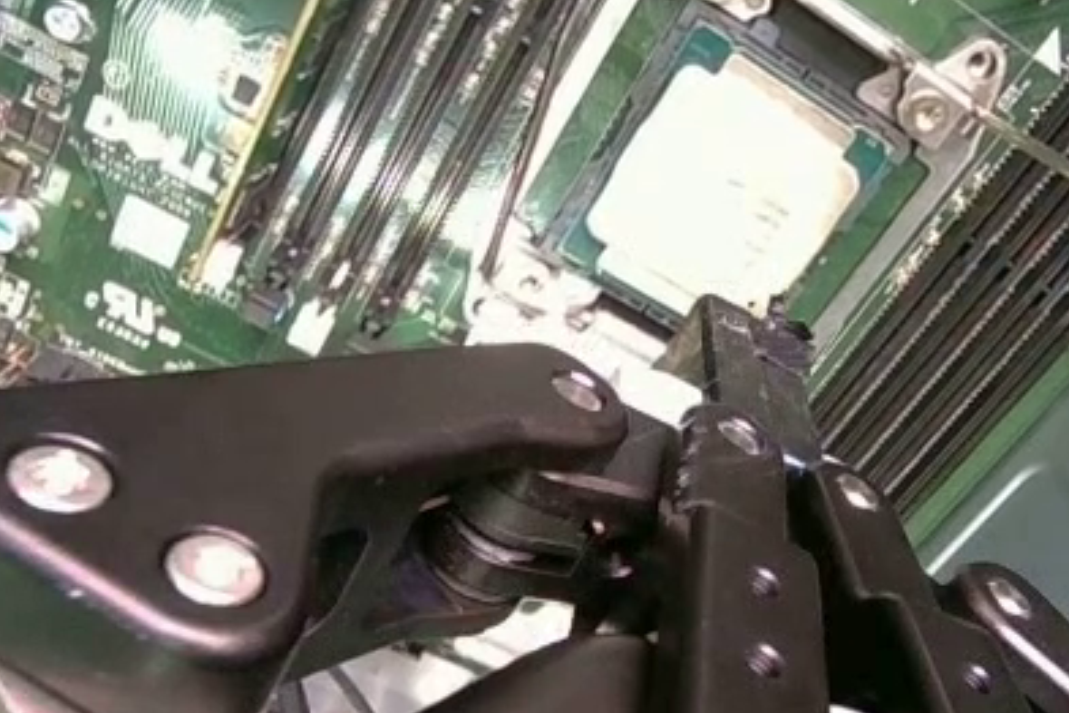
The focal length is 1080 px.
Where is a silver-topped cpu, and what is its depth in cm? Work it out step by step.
Pixel: (727, 189)
Edges: (662, 299), (794, 90)
Apparent size = sqrt((794 - 662)^2 + (299 - 90)^2) = 247 px
Real size ≈ 4.8 cm
Distance from the camera = focal length * real size / apparent size = 1080 * 4.8 / 247 = 21.0 cm
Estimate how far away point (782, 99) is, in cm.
19.8
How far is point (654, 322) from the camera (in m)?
0.225
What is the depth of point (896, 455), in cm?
24.5
